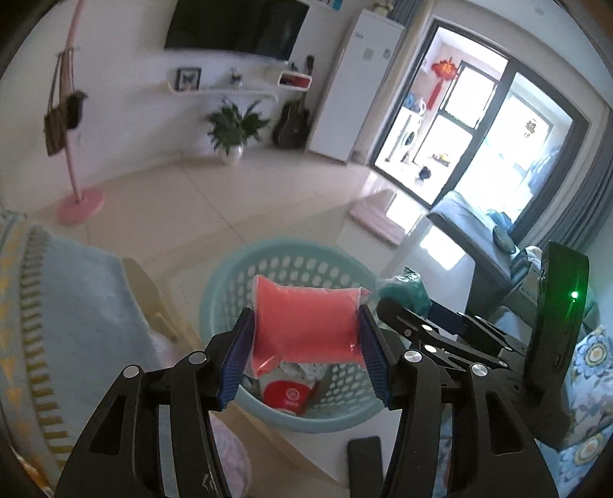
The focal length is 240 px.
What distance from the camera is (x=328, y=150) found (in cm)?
227.8

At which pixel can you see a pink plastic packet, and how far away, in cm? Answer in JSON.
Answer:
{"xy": [307, 320], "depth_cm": 11.3}

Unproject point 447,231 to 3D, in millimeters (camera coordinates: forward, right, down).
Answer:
(1170, 803, -127)

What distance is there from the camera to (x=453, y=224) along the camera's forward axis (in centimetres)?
113.7

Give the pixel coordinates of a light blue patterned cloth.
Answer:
(77, 307)

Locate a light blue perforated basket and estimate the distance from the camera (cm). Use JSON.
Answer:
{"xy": [226, 280], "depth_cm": 25.2}

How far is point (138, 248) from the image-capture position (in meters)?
0.940

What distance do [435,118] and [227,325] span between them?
12.901 feet

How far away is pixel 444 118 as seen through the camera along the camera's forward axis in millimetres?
2688

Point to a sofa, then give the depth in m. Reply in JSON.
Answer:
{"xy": [479, 245], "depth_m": 1.042}

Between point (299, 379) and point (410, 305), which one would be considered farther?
point (299, 379)

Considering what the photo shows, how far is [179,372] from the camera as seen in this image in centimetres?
6.3

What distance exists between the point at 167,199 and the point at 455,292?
5.157 feet

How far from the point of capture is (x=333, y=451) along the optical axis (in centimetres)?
31.2

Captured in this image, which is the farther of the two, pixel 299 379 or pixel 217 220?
pixel 217 220

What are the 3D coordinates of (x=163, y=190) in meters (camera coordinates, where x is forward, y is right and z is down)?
(1.263, -0.912, -0.402)

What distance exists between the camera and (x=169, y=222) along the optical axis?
111.5 centimetres

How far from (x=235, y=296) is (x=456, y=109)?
3999 mm

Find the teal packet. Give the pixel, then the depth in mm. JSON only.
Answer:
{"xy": [402, 291], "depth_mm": 163}

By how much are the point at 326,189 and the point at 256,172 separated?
0.577 metres

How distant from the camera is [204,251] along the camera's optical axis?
3.518 feet

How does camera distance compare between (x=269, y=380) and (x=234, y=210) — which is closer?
(x=269, y=380)
